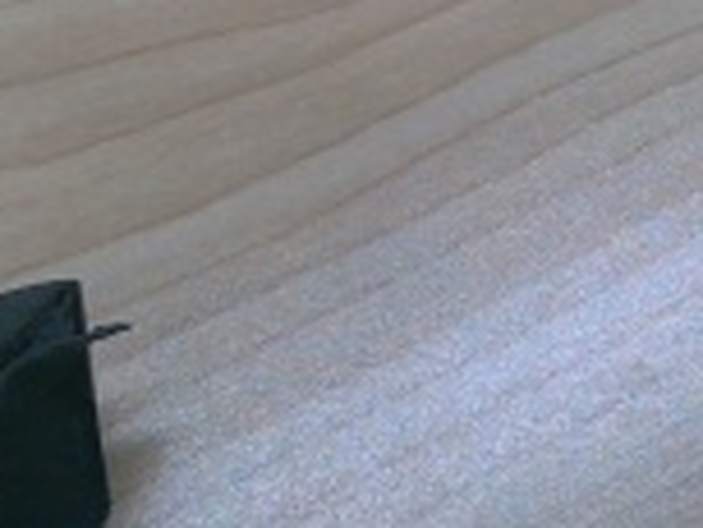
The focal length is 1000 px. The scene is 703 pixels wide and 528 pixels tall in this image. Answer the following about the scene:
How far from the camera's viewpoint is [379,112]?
0.13 m

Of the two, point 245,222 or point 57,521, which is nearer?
point 57,521

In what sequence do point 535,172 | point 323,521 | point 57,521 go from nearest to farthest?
point 57,521 → point 323,521 → point 535,172

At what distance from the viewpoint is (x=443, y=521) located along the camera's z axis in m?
0.10

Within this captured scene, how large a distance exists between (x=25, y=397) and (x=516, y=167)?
0.238 feet

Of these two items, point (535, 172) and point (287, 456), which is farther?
point (535, 172)

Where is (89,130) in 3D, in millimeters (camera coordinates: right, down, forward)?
(-32, -16, 129)

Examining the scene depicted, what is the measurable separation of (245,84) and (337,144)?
0.59 inches

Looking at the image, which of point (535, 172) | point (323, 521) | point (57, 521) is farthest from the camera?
point (535, 172)

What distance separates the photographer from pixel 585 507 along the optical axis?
106mm

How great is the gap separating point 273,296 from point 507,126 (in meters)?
0.04

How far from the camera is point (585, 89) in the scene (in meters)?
0.14

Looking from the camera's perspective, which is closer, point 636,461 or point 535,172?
point 636,461

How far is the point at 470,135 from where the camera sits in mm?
131

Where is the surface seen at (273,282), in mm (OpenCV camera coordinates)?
(-9, 2, 119)

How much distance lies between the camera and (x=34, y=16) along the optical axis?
5.45 inches

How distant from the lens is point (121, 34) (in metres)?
0.14

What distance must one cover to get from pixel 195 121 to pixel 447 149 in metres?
0.03

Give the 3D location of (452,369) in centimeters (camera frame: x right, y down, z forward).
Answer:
(1.2, 1.2, 11.4)

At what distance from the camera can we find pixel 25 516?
7.7cm

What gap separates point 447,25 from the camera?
14.1cm

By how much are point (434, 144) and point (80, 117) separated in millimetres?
45
